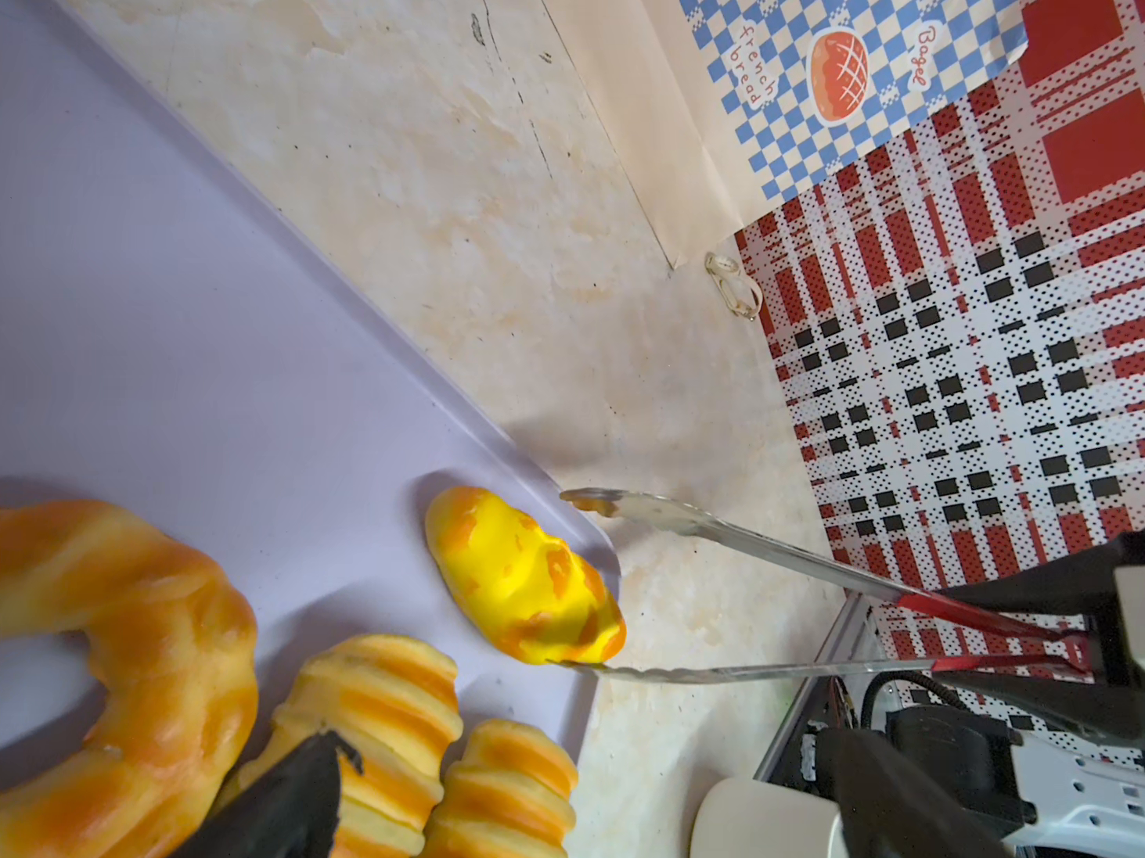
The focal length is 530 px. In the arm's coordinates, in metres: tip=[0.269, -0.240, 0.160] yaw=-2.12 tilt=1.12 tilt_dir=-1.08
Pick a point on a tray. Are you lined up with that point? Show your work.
Tray: pixel (127, 346)
Spot straight below the gripper: (278, 744)
Error right in the image ≈ -0.076 m
Error up in the image ≈ 0.116 m
Image right, in the arm's axes = (cos(yaw), sin(yaw)) = (cos(-2.12), sin(-2.12)) = (-0.522, -0.853)
Image up, in the arm's axes = (-sin(yaw), cos(yaw)) = (0.853, -0.522)
Move = error right * image right + error up * image up = -0.076 * (-0.522, -0.853) + 0.116 * (0.853, -0.522) = (0.139, 0.004) m
New position = tip + move = (0.269, -0.240) + (0.139, 0.004) = (0.408, -0.236) m
Length of the move = sqrt(0.139^2 + 0.004^2) = 0.139 m
Lined up (within 0.02 m)? 0.139 >= 0.02, so no
